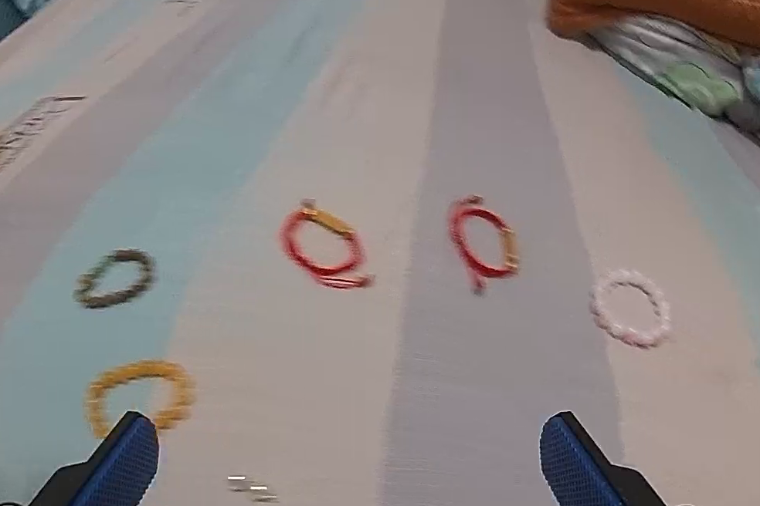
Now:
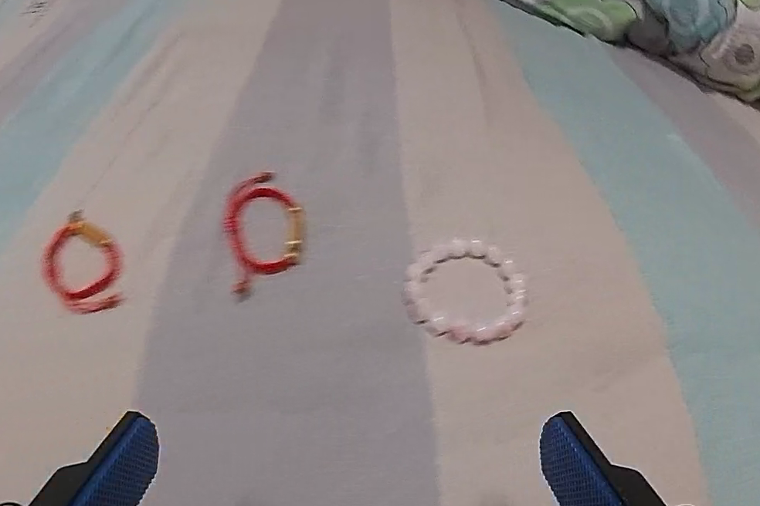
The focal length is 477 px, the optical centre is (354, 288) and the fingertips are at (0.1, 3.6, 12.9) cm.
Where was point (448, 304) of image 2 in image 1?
[621, 316]
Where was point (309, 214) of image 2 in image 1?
[516, 235]
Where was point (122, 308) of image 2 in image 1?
[373, 289]
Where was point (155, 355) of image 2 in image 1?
[411, 330]
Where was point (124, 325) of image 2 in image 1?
[378, 304]
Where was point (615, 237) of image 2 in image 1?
[723, 284]
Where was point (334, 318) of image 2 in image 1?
[547, 317]
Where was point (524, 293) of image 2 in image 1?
[668, 315]
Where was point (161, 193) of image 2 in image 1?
[386, 198]
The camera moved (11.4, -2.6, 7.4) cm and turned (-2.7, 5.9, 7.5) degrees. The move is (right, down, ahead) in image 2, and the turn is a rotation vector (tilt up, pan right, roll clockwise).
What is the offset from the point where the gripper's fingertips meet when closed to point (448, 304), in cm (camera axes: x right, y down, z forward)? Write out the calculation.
Match in image 1: (621, 316)
Lens distortion: too large to triangulate
Estimated depth ≈ 25.8 cm
Right of the camera = (x − centre x) × depth / focal length = (448 − 354) × 25.8 / 477 = 5.1 cm
Down from the camera = (y − centre y) × depth / focal length = (304 − 288) × 25.8 / 477 = 0.9 cm
Offset = (right, down, depth) − fingertips = (5.1, 0.9, 25.8) − (0.1, 3.6, 12.9) = (5.0, -2.7, 12.9) cm
Between the fingers? no
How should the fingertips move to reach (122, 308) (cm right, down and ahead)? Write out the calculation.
Match in image 1: (373, 289)
Lens distortion: too large to triangulate
Estimated depth ≈ 25.5 cm
Right of the camera ≈ -13.6 cm
Down from the camera ≈ 1.2 cm
Offset = (right, down, depth) − fingertips = (-13.6, 1.2, 25.5) − (0.1, 3.6, 12.9) = (-13.7, -2.4, 12.6) cm
Between the fingers? no
